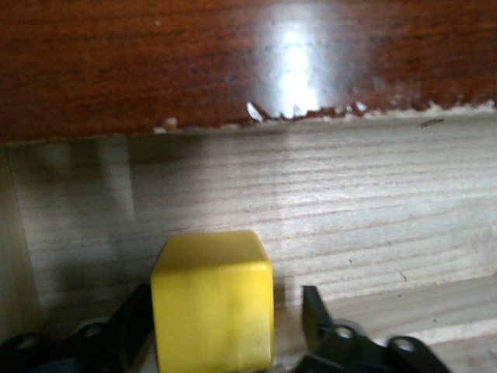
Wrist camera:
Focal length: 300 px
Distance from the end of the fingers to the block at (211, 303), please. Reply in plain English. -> 0.043 meters away.
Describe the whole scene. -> A yellow block sits between the two black fingers of a gripper, in front of a pale wooden surface with visible grain. Across the top is a glossy reddish-brown wooden surface with a chipped edge and a bright reflection of light.
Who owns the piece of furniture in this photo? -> The photo can't show that.
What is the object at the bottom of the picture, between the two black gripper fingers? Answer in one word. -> Block
